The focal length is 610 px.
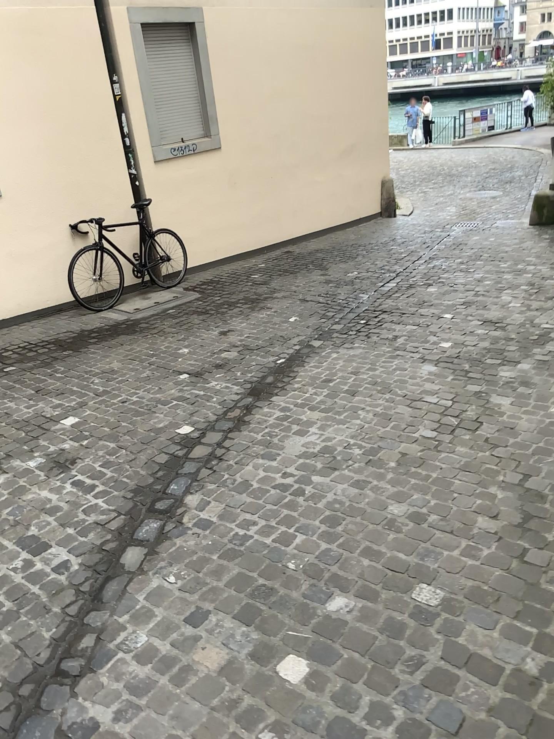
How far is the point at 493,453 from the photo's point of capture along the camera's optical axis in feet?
10.1

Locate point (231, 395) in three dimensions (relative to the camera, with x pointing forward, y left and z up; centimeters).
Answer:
(410, 30, -23)

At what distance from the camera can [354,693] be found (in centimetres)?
182

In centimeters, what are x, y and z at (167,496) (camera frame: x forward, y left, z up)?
(298, 53, -65)

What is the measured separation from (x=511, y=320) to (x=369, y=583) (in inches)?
126

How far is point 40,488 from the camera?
3125 millimetres

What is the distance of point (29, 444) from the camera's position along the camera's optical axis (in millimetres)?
3566

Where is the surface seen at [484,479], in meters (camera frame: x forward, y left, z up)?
(2.85, -0.97, -0.55)

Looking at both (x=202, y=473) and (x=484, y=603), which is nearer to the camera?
(x=484, y=603)

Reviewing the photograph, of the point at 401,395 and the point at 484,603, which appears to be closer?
the point at 484,603

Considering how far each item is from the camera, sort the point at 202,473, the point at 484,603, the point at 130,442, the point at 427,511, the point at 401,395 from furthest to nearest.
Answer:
the point at 401,395 → the point at 130,442 → the point at 202,473 → the point at 427,511 → the point at 484,603

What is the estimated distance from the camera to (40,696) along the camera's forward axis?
6.39ft

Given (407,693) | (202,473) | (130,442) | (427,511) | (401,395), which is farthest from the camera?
(401,395)

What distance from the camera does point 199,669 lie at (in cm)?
197

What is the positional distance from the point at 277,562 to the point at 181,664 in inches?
22.0

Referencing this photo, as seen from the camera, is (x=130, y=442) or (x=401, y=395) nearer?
(x=130, y=442)

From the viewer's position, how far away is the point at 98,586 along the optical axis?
242cm

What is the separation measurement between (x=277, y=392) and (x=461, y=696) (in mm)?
2477

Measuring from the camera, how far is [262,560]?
2.45 meters

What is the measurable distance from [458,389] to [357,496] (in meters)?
1.34

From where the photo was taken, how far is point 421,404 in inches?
145

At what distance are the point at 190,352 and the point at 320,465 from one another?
2.14 m

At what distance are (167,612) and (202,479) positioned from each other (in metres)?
0.92
